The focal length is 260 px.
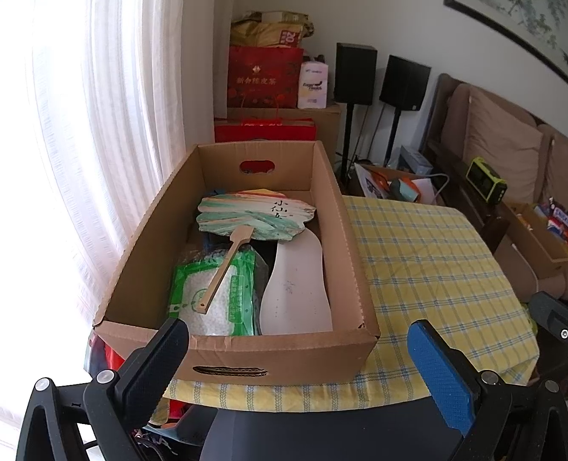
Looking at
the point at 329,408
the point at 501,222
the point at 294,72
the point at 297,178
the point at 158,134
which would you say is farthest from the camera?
the point at 294,72

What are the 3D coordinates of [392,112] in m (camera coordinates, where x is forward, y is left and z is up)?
(1.074, -0.501, 0.567)

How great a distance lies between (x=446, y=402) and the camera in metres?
0.059

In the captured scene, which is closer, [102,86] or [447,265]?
[102,86]

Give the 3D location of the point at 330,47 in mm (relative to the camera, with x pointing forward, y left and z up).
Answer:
(916, -185, 789)

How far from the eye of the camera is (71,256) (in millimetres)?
354

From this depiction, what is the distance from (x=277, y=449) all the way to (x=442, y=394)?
221 millimetres

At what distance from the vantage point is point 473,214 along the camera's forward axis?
66.1 cm

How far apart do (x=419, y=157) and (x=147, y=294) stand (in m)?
1.171

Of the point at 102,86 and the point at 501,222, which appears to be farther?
the point at 501,222

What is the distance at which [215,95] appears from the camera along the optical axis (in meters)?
0.702

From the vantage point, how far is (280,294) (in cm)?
29.5

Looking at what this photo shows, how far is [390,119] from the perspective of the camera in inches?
43.40

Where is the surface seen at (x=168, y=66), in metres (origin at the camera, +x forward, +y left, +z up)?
(0.339, 0.192, 0.271)

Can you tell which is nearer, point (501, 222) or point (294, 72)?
point (501, 222)

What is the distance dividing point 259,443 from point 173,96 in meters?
0.501

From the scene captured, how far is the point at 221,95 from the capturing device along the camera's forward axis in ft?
2.342

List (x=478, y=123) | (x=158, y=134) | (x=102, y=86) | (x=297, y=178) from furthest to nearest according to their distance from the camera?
(x=478, y=123) → (x=297, y=178) → (x=158, y=134) → (x=102, y=86)

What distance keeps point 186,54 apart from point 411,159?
1.025 metres

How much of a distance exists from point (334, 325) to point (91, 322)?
484mm

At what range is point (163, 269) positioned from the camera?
12.32 inches

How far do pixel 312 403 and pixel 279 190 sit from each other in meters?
0.396

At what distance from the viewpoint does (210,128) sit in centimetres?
59.1
